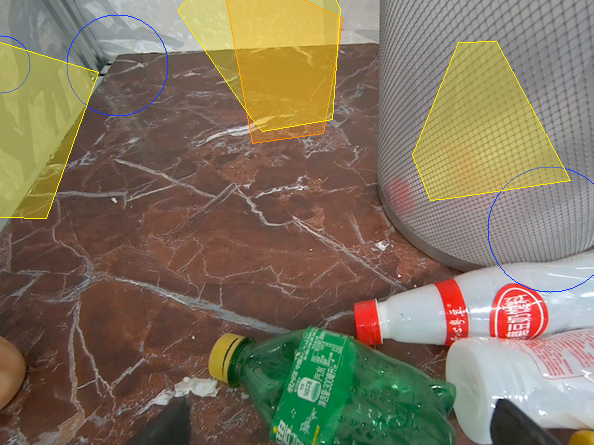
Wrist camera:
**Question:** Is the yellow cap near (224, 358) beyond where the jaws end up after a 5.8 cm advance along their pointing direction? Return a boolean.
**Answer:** True

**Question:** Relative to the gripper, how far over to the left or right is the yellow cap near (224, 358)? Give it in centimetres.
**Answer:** Left 7.5 cm

